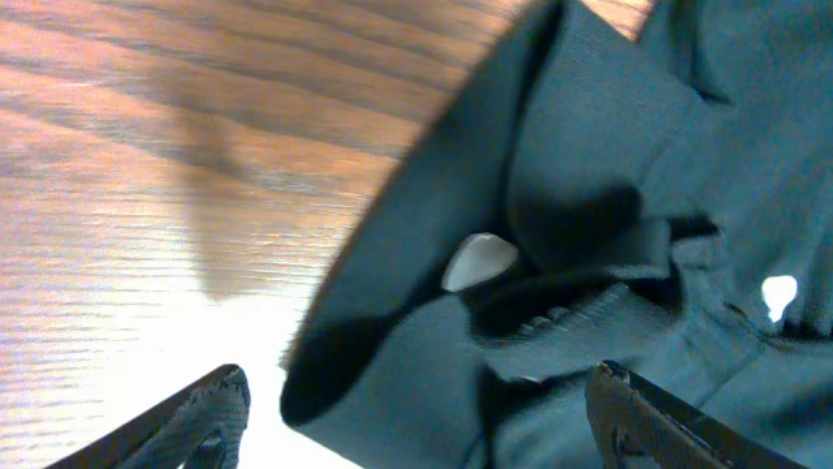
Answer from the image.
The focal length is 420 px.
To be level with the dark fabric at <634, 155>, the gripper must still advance 10.8 centimetres.
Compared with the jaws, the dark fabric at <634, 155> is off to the right.
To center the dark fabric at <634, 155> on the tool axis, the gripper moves 9.3 centimetres to the right and 2.3 centimetres up.
